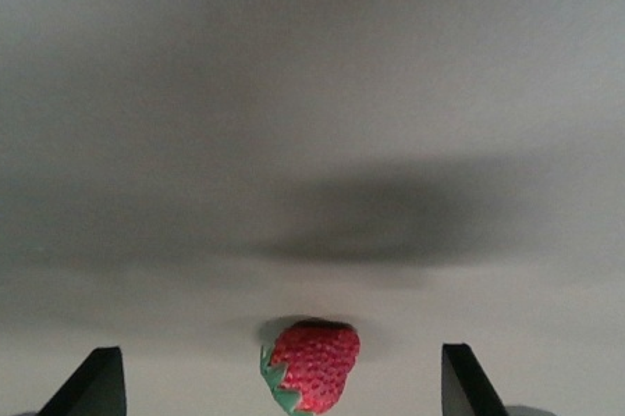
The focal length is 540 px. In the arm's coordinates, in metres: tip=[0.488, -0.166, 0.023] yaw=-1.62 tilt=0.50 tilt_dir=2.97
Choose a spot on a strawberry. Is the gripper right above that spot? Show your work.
Strawberry: at (305, 368)
Where the gripper would land: (294, 270)
Error right in the picture ≈ 0.005 m
Error up in the picture ≈ -0.031 m
Picture right, in the arm's axes = (cos(yaw), sin(yaw)) = (cos(-1.62), sin(-1.62)) = (-0.049, -0.999)
Picture up, in the arm's axes = (-sin(yaw), cos(yaw)) = (0.999, -0.049)
Move = error right · picture right + error up · picture up = 0.005 · (-0.049, -0.999) + (-0.031) · (0.999, -0.049) = (-0.031, -0.003) m
New position = tip + move = (0.488, -0.166) + (-0.031, -0.003) = (0.457, -0.169) m
Length of the move = √((-0.031)² + (-0.003)²) = 0.031 m
Lined up (within 0.02 m)? 0.031 ≥ 0.02, so no
